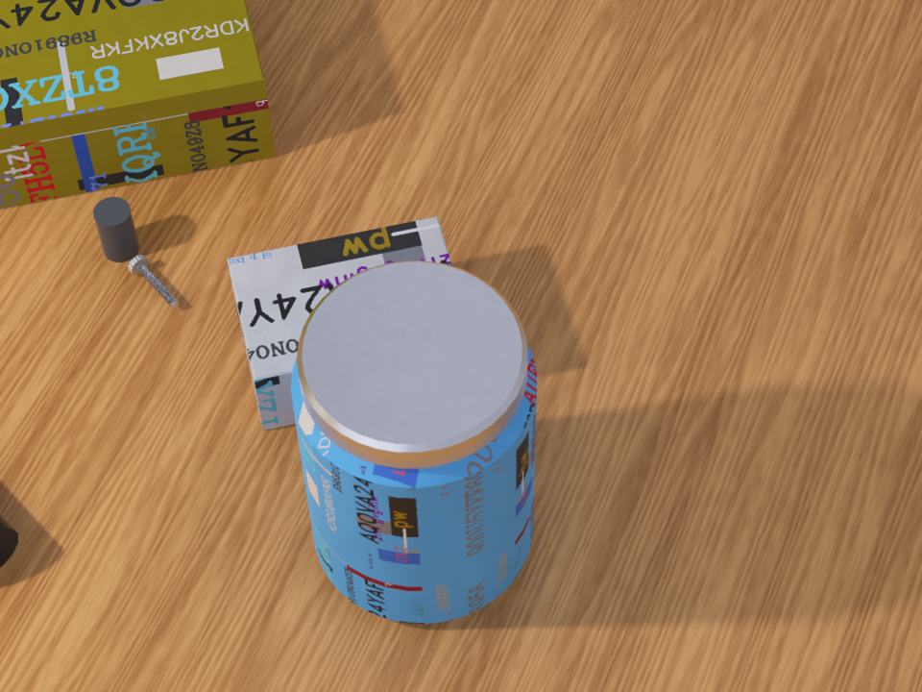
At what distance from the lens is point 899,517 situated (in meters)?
0.835

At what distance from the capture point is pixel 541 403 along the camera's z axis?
0.869 meters

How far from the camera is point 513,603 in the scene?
816 mm

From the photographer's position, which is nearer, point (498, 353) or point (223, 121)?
point (498, 353)

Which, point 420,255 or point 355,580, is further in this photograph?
point 420,255

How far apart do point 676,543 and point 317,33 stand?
32.3 cm

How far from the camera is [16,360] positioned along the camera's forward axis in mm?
886

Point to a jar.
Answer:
(417,439)

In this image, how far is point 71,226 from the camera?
927 mm

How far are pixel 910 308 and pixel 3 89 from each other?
16.15 inches

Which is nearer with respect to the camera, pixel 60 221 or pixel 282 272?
pixel 282 272

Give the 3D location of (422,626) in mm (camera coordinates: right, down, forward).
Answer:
(-15, 111, 811)

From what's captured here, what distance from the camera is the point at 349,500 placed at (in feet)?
2.422

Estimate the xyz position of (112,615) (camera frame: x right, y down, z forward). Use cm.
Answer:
(-13.9, 10.8, 81.6)

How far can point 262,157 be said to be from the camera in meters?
0.945

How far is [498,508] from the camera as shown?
0.754m

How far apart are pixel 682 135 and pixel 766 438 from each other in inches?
6.59

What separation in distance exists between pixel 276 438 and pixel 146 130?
0.157 metres
